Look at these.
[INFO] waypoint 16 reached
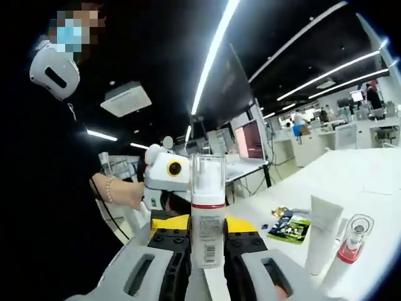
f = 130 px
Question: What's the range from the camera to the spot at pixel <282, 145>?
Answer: About 3.37 m.

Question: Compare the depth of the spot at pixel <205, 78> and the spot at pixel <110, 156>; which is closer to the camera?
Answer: The spot at pixel <205, 78>.

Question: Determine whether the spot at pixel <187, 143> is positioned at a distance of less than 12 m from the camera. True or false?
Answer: True.

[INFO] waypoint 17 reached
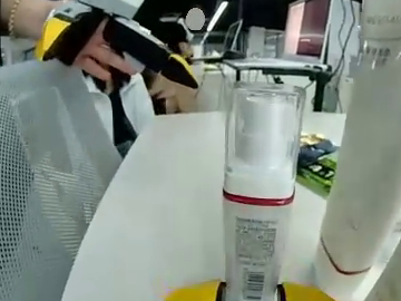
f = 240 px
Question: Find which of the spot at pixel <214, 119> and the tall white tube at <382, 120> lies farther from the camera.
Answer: The spot at pixel <214, 119>.

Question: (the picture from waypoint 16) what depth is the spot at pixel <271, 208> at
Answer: About 0.45 m.

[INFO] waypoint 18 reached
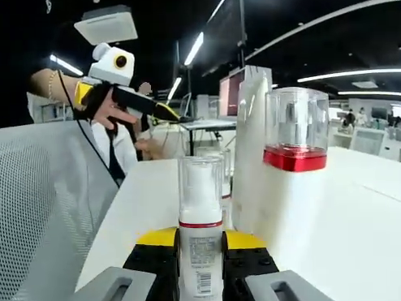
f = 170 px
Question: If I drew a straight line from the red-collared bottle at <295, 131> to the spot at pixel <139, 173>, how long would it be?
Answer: About 0.46 m.

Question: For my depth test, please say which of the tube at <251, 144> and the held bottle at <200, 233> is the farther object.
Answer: The tube.

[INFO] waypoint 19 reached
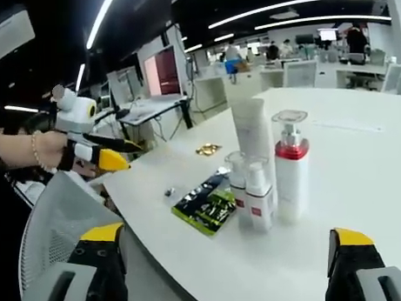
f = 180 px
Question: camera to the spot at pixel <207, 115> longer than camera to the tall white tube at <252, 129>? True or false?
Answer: True.

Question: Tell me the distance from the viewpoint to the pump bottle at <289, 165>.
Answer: About 0.20 m.

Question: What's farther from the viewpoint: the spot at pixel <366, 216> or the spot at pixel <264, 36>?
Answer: The spot at pixel <264, 36>.

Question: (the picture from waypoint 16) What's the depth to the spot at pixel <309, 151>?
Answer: About 2.12 m.

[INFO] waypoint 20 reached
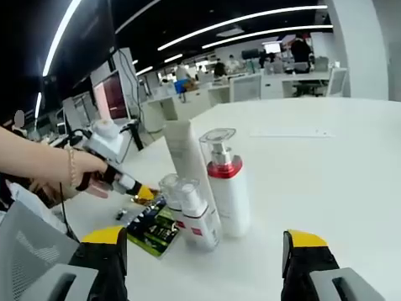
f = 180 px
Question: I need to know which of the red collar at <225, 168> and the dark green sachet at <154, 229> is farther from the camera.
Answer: The dark green sachet.

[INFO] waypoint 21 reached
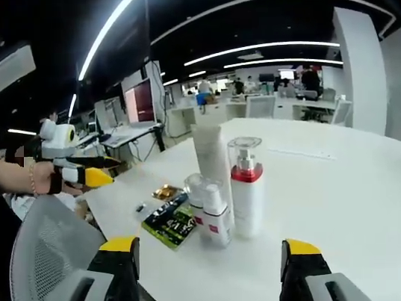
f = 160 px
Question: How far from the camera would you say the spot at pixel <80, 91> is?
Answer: About 1.13 m.

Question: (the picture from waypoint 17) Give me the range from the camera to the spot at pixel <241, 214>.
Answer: About 0.09 m.

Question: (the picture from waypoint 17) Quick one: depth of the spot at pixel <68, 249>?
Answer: About 0.18 m.

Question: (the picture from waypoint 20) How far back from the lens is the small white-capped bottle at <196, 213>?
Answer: About 0.21 m.

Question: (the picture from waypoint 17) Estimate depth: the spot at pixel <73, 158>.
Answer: About 0.26 m.

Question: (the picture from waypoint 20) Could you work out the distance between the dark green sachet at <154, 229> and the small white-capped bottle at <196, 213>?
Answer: About 0.15 m.

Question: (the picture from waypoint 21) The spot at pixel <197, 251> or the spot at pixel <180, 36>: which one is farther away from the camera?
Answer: The spot at pixel <180, 36>.

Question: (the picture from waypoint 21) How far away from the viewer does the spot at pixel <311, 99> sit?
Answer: About 2.49 m.

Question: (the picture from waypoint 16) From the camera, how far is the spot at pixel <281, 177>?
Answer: About 2.48 m.

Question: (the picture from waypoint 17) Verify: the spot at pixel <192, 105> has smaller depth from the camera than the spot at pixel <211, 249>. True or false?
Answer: False.

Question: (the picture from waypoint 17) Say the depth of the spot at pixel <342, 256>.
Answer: About 0.10 m.

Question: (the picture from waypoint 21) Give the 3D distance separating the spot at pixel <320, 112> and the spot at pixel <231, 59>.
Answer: About 3.82 m.

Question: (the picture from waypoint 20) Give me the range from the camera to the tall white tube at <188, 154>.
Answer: About 0.23 m.

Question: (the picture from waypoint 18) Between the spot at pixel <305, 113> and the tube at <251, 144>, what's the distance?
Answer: About 0.06 m.

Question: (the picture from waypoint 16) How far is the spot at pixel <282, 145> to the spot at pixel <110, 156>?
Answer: About 6.28 m.

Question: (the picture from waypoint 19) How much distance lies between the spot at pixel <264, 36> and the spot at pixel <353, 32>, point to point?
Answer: About 2.78 m.

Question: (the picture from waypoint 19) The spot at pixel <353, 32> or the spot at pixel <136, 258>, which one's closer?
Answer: The spot at pixel <136, 258>.

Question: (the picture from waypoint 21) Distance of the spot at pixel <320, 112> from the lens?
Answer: About 2.41 m.

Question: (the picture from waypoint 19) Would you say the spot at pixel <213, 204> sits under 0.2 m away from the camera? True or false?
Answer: False.

